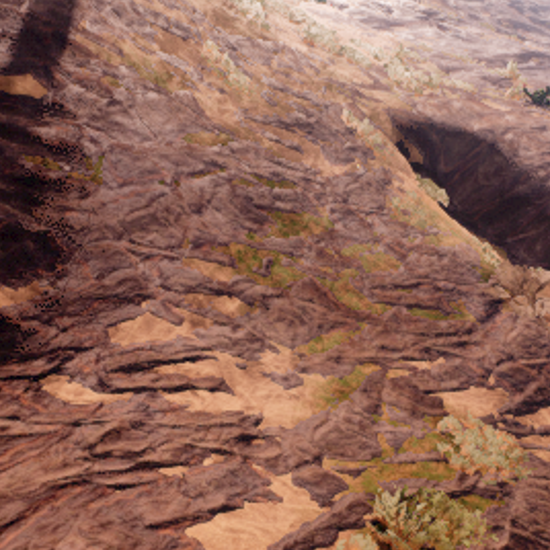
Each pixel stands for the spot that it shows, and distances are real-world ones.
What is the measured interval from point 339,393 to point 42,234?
3.12 m

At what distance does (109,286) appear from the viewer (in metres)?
6.22

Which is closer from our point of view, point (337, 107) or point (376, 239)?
point (376, 239)

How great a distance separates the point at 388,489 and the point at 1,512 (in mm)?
2795

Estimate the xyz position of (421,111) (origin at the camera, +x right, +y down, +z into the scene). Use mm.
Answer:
(2617, -2781, 11883)

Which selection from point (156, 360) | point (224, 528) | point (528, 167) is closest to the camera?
point (224, 528)

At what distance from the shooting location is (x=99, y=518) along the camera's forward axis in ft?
14.0

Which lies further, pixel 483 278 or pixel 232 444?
pixel 483 278

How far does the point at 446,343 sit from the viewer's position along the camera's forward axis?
24.0ft

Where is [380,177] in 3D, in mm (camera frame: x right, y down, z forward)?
(1549, -1341, 9643)

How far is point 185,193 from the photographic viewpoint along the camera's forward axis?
7481 millimetres

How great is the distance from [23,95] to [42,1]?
1.56 metres

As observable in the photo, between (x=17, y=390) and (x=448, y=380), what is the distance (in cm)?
417

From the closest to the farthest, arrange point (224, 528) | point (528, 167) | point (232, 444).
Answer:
point (224, 528) → point (232, 444) → point (528, 167)

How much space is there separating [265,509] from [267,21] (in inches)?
364

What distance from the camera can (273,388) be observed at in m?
5.81

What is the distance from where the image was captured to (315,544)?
4321 mm

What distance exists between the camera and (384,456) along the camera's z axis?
5.35 metres

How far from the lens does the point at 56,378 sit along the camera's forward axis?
5.39 m

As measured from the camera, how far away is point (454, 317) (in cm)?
770

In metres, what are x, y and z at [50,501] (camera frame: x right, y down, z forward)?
(-1.49, 1.53, 4.35)

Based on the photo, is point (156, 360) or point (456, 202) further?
point (456, 202)

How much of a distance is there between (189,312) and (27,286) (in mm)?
1418
